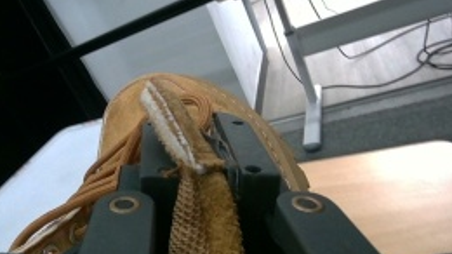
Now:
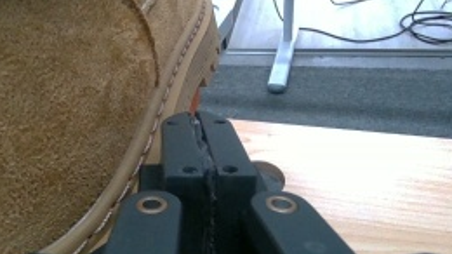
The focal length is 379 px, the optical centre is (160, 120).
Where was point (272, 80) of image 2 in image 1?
[306, 141]
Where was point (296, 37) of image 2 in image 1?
[320, 96]
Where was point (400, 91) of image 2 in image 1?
[432, 120]
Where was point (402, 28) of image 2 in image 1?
[420, 63]
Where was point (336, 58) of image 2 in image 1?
[363, 105]
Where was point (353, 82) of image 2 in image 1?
[384, 123]
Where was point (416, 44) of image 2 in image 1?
[437, 73]
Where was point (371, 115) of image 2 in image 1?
hidden
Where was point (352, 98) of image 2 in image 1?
[386, 138]
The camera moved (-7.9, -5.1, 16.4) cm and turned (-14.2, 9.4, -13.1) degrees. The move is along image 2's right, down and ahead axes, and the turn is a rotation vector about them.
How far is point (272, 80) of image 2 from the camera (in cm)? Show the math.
Match in image 1: (306, 141)
Lens distortion: small
With the camera's turn undone = (306, 141) rotated by (14.2, -9.4, 13.1) degrees = (242, 73)
Disparity in x = 242 − 272 = -30 px
Pixels from centre = 242 − 160 = 82 px
Depth = (focal length × move right − pixels from centre × move ahead) / disparity = (379 × (-7.9) − 82 × 16.4) / (-30) = (-2994.1 − 1344.8) / (-30) = -4338.9 / (-30) = 144.6 cm
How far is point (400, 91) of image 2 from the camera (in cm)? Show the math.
Match in image 1: (432, 120)
Lens distortion: small
With the camera's turn undone = (432, 120) rotated by (14.2, -9.4, 13.1) degrees = (354, 80)
Disparity in x = 354 − 400 = -46 px
Pixels from centre = 354 − 160 = 194 px
Depth = (focal length × move right − pixels from centre × move ahead) / disparity = (379 × (-7.9) − 194 × 16.4) / (-46) = (-2994.1 − 3181.6) / (-46) = -6175.7 / (-46) = 134.3 cm
